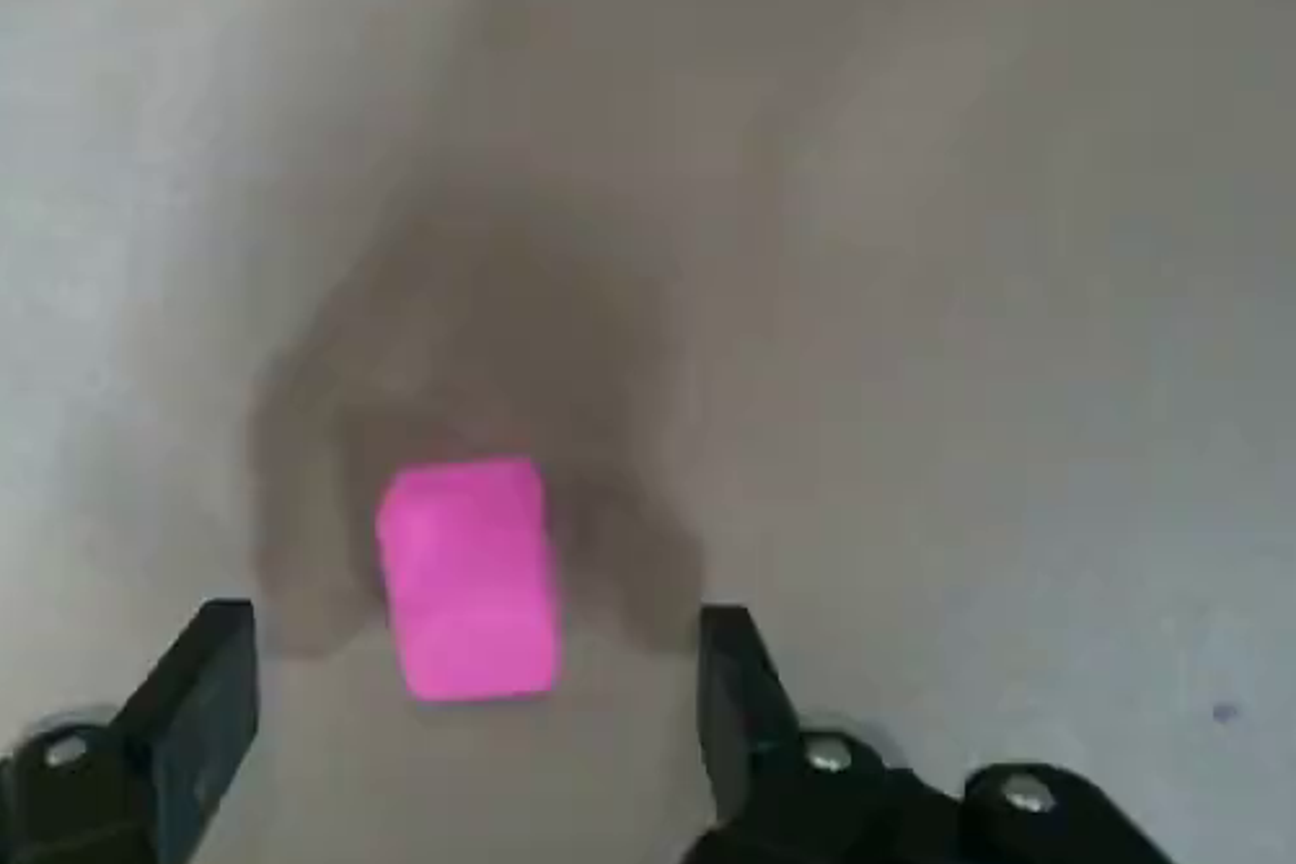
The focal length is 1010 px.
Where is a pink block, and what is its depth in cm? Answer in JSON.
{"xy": [469, 580], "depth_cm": 14.2}
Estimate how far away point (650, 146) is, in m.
0.138
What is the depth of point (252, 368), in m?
0.149
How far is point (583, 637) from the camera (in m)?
0.156
